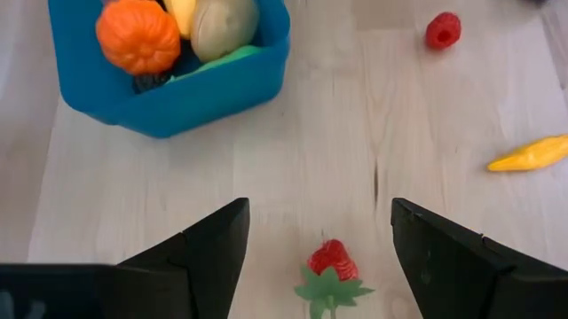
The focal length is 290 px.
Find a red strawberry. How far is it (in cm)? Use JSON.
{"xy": [445, 27], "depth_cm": 19.6}
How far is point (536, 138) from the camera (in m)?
0.190
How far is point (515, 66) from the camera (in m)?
0.205
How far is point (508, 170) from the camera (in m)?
0.183
